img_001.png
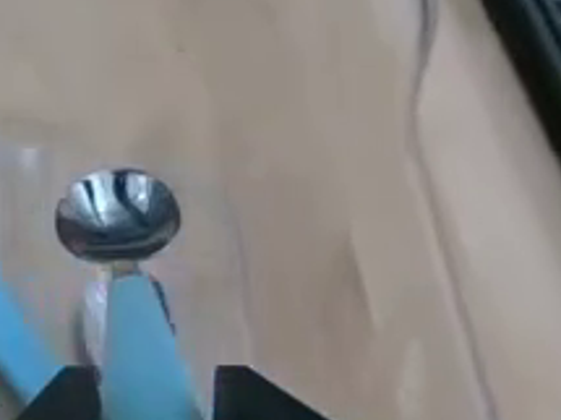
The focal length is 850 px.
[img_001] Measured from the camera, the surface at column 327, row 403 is 274 mm away.
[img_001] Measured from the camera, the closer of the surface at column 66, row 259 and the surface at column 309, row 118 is the surface at column 66, row 259.
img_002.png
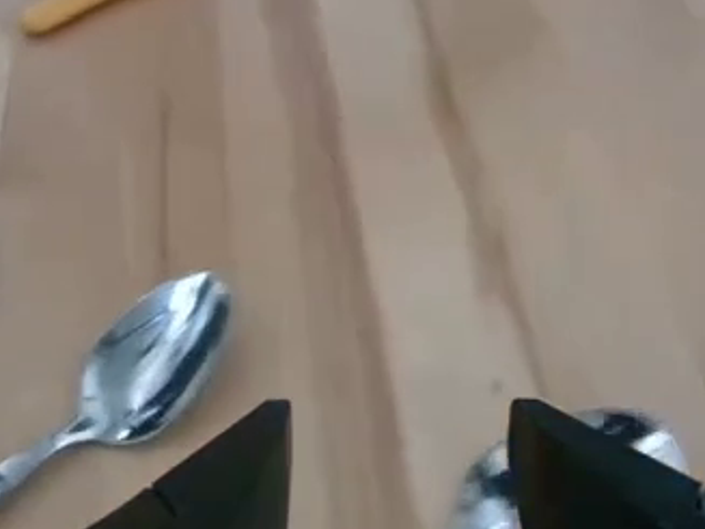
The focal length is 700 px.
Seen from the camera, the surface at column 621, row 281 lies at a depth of 227 mm.
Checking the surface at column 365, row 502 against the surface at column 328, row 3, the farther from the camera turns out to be the surface at column 328, row 3.
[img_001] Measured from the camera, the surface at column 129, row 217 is 175 mm away.
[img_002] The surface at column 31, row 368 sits 227 mm from the camera.
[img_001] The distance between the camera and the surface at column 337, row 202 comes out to 331 mm.
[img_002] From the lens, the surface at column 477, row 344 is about 219 mm away.
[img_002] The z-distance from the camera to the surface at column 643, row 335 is 217 mm.
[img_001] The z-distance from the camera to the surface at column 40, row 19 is 327 mm.
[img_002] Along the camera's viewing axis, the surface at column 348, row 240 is 244 mm out.
